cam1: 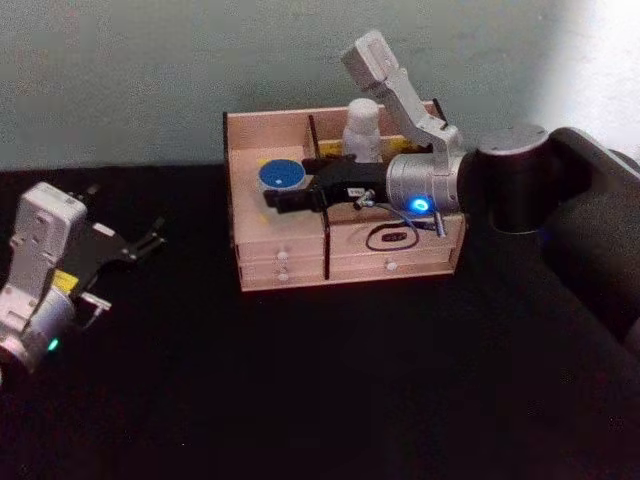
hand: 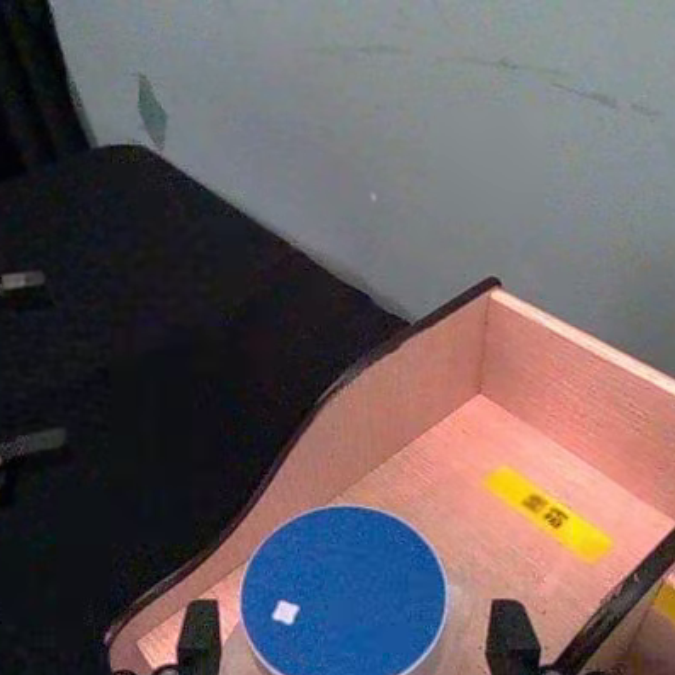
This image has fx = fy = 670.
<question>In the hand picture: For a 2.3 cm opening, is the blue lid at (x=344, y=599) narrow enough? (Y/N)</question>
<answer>N</answer>
